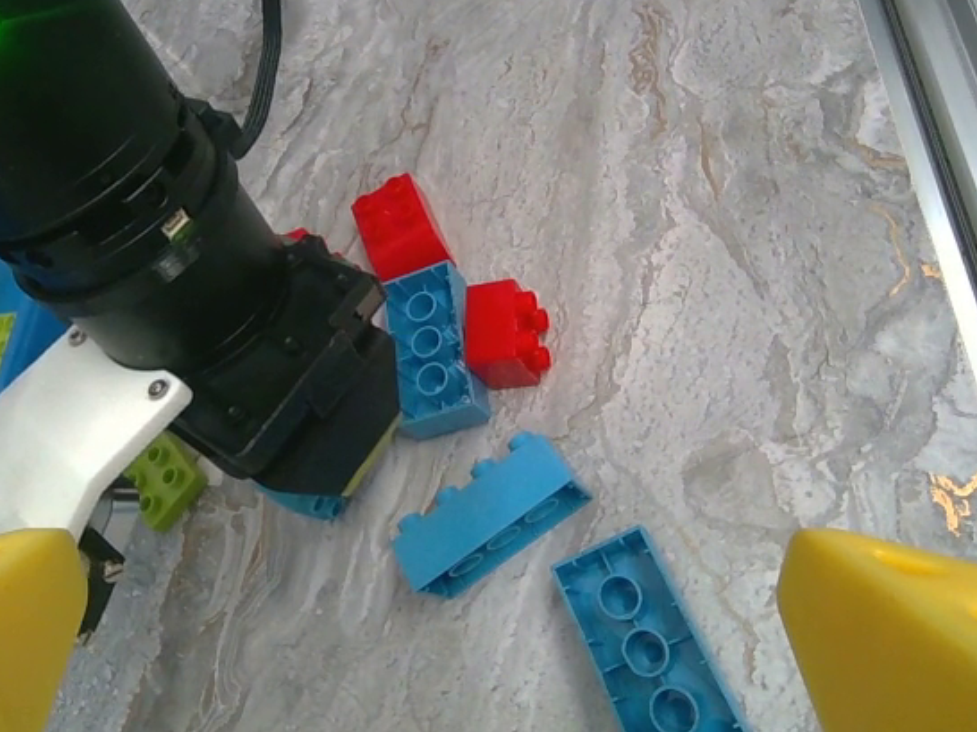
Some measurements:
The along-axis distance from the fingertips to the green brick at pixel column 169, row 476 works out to 18.3 cm.
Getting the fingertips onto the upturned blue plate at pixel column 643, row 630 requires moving 6.3 cm to the right, 10.1 cm down and 7.5 cm forward.
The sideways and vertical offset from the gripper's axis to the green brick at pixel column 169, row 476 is 11.6 cm to the left and 13.4 cm down.
